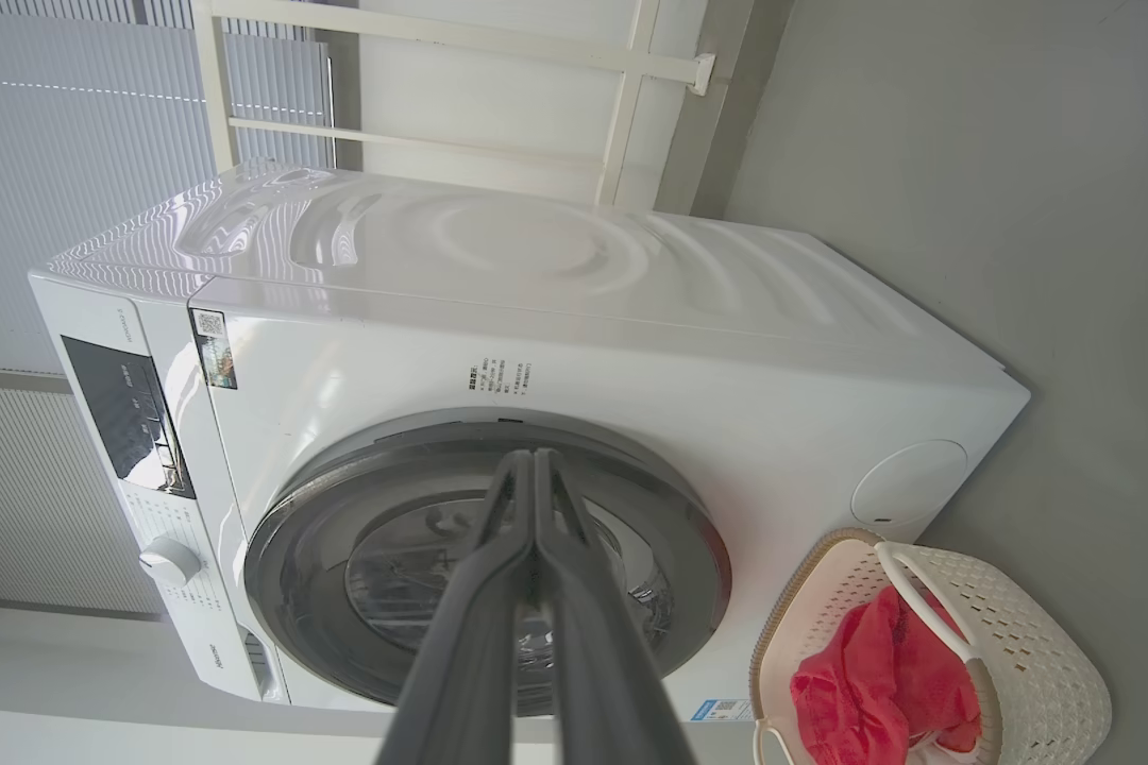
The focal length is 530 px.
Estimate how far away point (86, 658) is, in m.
2.000
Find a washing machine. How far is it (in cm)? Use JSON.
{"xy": [335, 330], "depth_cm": 38.4}
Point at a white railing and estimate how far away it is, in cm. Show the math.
Pixel: (628, 60)
Edges: (205, 102), (636, 102)
Size in pixels = 636 - 205 = 431 px
True size: about 88.2 cm
Distance from the camera = focal length * true size / size in pixels = 530 * 88.2 / 431 = 108.5 cm
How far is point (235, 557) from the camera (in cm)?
52.7
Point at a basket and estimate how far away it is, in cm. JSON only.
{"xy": [1040, 683], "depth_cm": 32.8}
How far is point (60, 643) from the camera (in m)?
2.025
